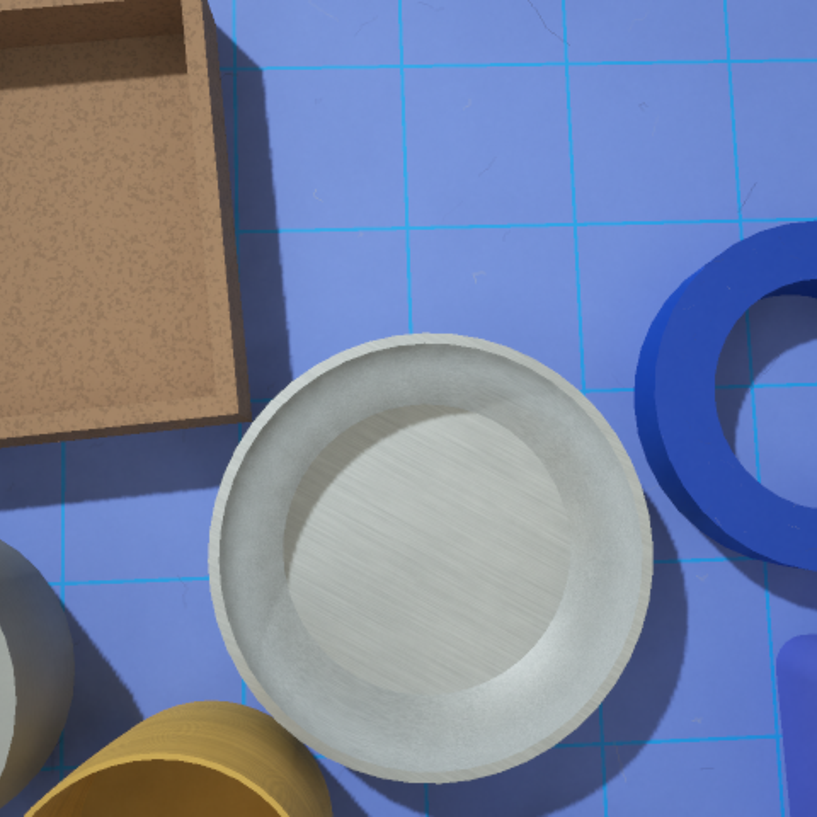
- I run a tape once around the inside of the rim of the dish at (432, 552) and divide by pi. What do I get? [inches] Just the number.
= 5.1
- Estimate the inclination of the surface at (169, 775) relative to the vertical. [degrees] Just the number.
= 90
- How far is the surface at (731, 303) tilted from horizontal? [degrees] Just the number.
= 0
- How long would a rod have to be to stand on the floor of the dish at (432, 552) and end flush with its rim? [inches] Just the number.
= 1.2
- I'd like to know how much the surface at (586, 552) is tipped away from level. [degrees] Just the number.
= 46
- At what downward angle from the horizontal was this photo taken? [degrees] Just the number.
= 84
